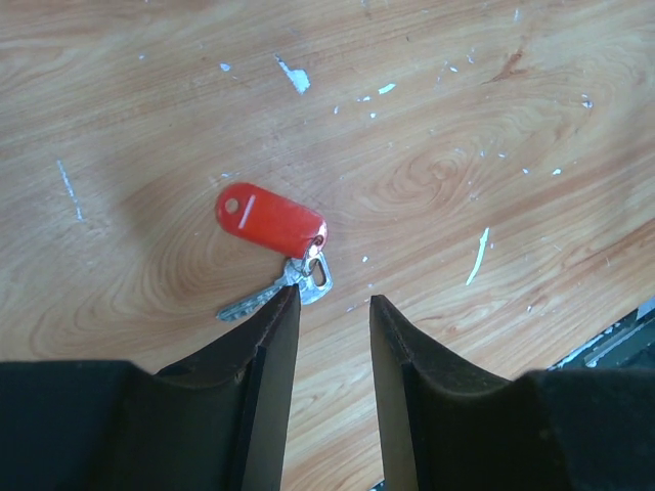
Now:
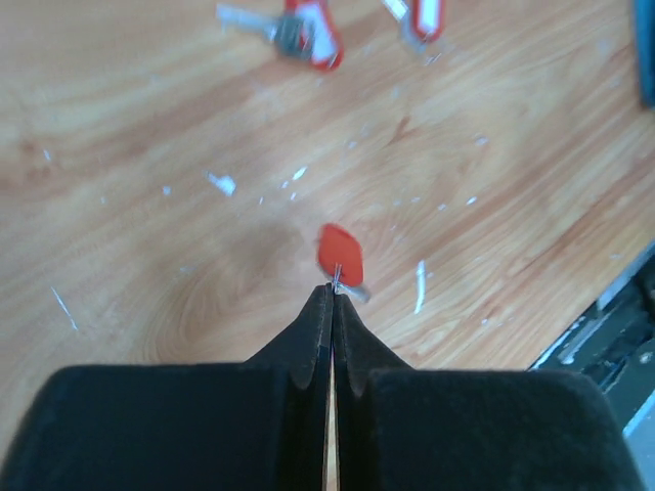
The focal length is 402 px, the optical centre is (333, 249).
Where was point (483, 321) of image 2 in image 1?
[528, 307]
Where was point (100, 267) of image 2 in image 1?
[125, 147]
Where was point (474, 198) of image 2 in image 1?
[561, 170]
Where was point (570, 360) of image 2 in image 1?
[593, 364]
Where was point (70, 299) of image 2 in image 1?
[79, 180]
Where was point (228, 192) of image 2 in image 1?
[299, 90]
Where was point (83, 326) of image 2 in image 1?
[91, 219]
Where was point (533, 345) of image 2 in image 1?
[566, 342]
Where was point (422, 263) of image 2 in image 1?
[487, 230]
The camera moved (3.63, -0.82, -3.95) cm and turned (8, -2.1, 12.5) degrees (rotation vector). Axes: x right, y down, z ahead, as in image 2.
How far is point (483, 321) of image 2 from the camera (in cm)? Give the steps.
Match in image 1: (528, 307)
Lens distortion: small
Corrected for the turn = (528, 307) rotated by (-8, 2.1, -12.5) degrees = (566, 319)
Parallax in x = 566 - 483 = 83 px
Pixels from centre = 566 - 333 = 233 px
Depth = (focal length * move right - pixels from centre * move ahead) / parallax = (402 * 3.63 - 233 * (-3.95)) / 83 = (1459.26 - (-920.35)) / 83 = 2379.61 / 83 = 28.7 cm
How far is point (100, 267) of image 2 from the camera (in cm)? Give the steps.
Match in image 1: (125, 147)
Lens distortion: small
Corrected for the turn = (125, 147) rotated by (-8, 2.1, -12.5) degrees = (136, 250)
Parallax in x = 136 - 100 = 36 px
Pixels from centre = 136 - 333 = -197 px
Depth = (focal length * move right - pixels from centre * move ahead) / parallax = (402 * 3.63 - (-197) * (-3.95)) / 36 = (1459.26 - 778.15) / 36 = 681.11 / 36 = 18.9 cm
